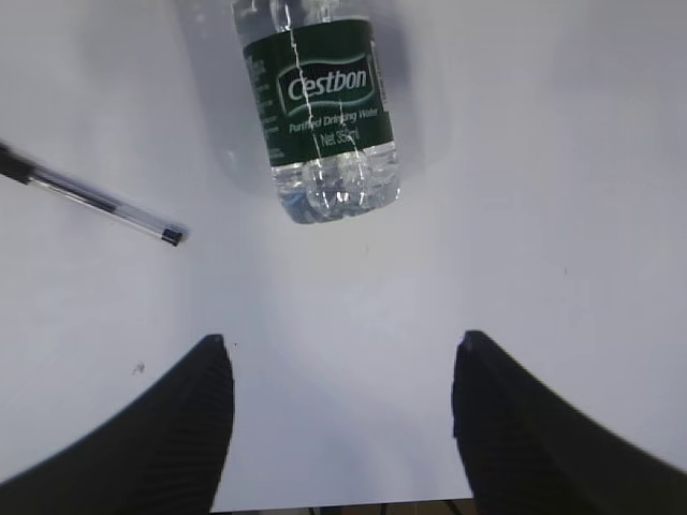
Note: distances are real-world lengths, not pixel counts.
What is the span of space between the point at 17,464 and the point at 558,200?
0.353 m

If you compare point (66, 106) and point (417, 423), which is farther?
point (417, 423)

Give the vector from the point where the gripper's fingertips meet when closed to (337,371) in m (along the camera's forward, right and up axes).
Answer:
(0.190, -0.004, -0.054)

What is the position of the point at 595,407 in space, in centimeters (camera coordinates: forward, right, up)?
(31.9, 14.9, -10.2)

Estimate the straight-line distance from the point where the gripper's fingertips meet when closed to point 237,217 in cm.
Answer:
18.3

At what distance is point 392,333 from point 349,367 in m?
0.033

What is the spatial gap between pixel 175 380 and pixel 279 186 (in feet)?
0.521

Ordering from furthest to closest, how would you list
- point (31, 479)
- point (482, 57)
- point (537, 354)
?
point (537, 354) > point (482, 57) > point (31, 479)

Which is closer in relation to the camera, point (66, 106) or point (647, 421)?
point (66, 106)

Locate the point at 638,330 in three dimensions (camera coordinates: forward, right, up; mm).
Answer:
(309, 170, -54)

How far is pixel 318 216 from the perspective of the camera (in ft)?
0.781

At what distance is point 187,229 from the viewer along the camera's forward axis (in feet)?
0.957

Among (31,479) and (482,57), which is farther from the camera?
(482,57)

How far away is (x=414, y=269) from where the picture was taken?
0.299 metres

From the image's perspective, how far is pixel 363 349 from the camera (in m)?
0.309

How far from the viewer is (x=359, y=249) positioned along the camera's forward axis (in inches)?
11.66

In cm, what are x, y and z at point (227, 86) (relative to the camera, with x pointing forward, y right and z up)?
(27.7, -6.2, 7.9)

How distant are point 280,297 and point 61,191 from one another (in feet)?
0.426

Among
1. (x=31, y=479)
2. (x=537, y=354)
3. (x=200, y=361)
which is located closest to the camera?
(x=31, y=479)

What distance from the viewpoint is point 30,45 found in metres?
0.271

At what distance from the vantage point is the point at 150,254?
294 millimetres

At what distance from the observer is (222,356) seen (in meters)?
0.106

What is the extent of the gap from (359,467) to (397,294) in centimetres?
11.3

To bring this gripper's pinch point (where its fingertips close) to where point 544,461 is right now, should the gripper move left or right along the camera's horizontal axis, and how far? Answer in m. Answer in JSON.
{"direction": "right", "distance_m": 0.028}

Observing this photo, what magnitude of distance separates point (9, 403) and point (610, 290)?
0.354 m

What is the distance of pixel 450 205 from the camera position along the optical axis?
0.957ft

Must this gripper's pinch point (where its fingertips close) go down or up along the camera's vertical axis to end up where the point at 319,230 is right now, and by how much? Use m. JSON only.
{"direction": "up", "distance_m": 0.029}
